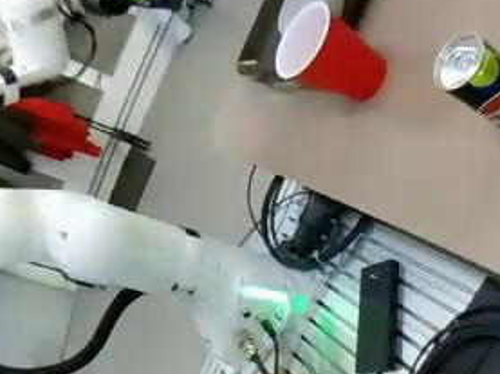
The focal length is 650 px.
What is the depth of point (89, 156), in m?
4.515
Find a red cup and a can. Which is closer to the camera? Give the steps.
Red cup: pixel (320, 53), depth ~ 72.1 cm
Can: pixel (473, 71), depth ~ 46.6 cm
Depths: 46.6 < 72.1
Closer to the camera: can
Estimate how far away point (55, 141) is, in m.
4.307
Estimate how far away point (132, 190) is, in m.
4.588
